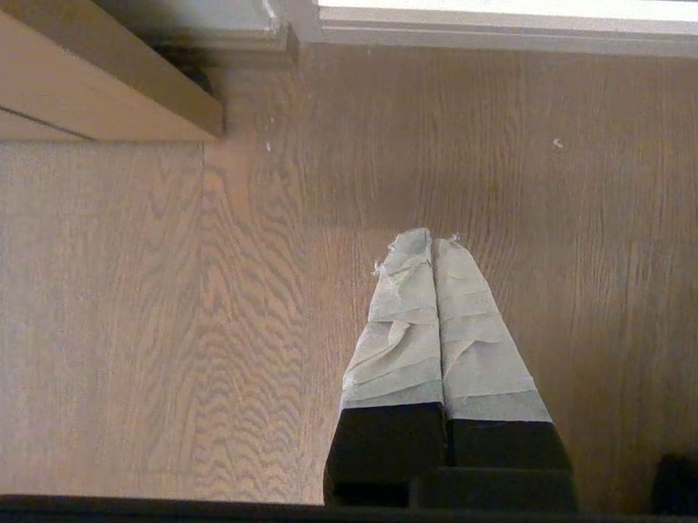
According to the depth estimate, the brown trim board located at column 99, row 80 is 38.1 centimeters from the camera.
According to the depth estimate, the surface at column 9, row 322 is 66.4 centimeters from the camera.
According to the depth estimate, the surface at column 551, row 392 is 59.3 centimeters from the camera.
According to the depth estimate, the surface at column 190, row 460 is 64.6 centimeters from the camera.
